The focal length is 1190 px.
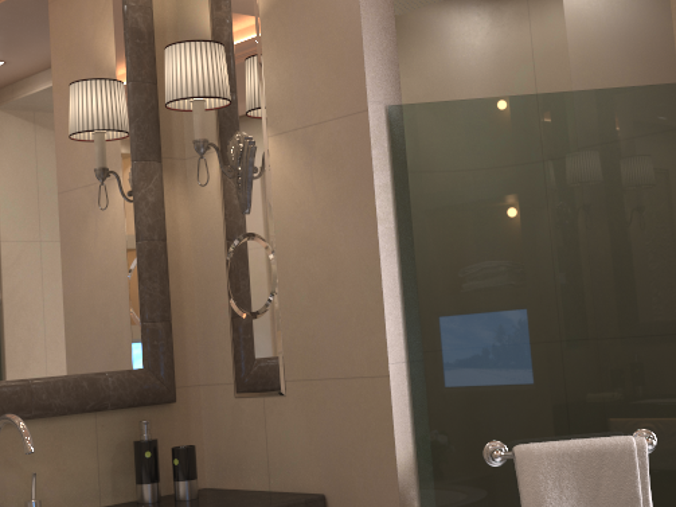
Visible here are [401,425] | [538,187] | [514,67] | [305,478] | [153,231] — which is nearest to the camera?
[401,425]

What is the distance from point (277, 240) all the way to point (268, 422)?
480 mm

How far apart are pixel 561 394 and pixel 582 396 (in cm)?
11

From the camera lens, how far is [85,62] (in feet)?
10.5

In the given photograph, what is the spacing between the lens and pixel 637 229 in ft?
20.6

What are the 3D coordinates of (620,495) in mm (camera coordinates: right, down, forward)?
(650, 556, 2753)

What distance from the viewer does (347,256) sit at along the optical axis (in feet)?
9.62

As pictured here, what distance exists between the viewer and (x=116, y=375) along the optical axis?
3145 mm

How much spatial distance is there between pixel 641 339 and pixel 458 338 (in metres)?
0.94

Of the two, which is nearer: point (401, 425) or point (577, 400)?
point (401, 425)

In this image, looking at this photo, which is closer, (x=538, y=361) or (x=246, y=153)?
(x=246, y=153)

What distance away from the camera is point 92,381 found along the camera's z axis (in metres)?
3.09

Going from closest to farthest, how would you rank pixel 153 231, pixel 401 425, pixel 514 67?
pixel 401 425
pixel 153 231
pixel 514 67

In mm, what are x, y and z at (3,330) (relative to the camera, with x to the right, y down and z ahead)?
(-818, 186, 2953)

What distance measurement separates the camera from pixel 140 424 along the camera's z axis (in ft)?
10.3

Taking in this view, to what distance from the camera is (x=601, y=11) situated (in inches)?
152

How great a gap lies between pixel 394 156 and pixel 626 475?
3210 millimetres

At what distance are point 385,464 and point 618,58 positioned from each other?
1.70 meters

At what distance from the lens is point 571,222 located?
252 inches

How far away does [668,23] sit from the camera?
3.69m

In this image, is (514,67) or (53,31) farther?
(514,67)

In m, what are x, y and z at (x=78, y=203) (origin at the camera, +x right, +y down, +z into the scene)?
(-0.68, -0.13, 3.13)

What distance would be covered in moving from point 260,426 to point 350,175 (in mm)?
734
